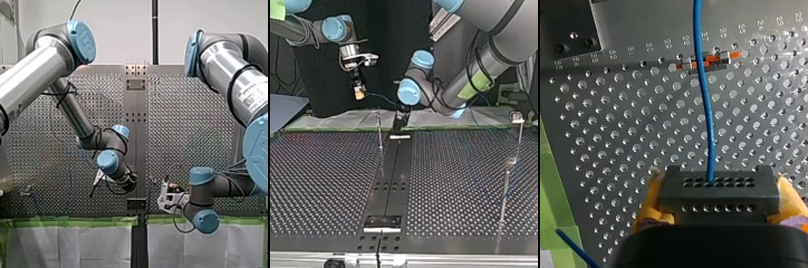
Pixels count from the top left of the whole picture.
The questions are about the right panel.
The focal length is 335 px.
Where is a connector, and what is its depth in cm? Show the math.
Location: (718, 189)
Endpoints: (660, 194), (778, 194)
Size in pixels = 778 − 660 = 118 px
Actual size ≈ 4.1 cm
Distance from the camera = focal length × actual size ÷ size in pixels = 335 × 4.1 ÷ 118 = 11.6 cm
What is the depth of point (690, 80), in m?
0.37
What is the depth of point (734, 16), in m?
0.35
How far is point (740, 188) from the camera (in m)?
0.12
